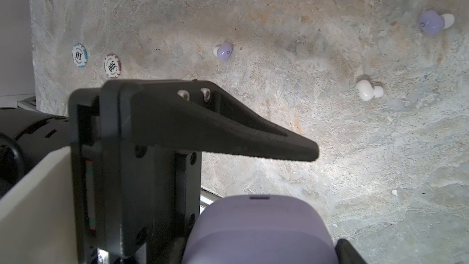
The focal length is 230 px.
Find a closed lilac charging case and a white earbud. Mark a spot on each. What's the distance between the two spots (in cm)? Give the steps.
Closed lilac charging case: at (258, 233), depth ≈ 8.2 cm
White earbud: at (368, 90), depth ≈ 24.7 cm
Difference across the image ≈ 13.6 cm
Depth difference = 24.7 − 8.2 = 16.5 cm
Total distance = √(difference across the image² + depth difference²) = √(13.6² + 16.5²) = 21.4 cm
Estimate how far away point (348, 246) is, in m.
0.09
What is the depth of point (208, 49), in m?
0.33
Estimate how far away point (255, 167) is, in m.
0.34
